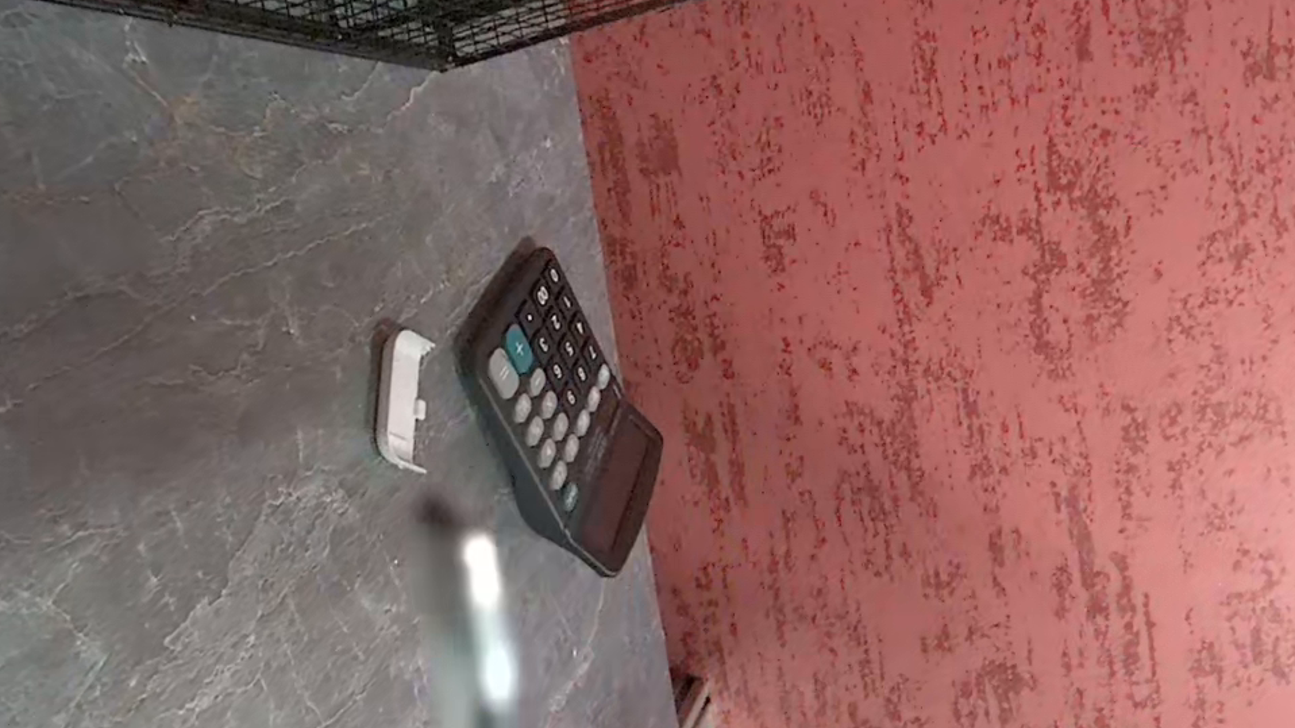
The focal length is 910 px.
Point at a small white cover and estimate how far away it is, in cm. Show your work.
Pixel: (405, 396)
Opposite edges: (399, 466), (408, 332)
Size in the image = √((408 - 399)² + (466 - 332)²) = 134 px
Physical size ≈ 5.5 cm
Depth = focal length · physical size / size in the image = 910 · 5.5 / 134 = 37.4 cm
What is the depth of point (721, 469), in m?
0.694
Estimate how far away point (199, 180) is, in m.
0.313
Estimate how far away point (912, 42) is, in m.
0.581
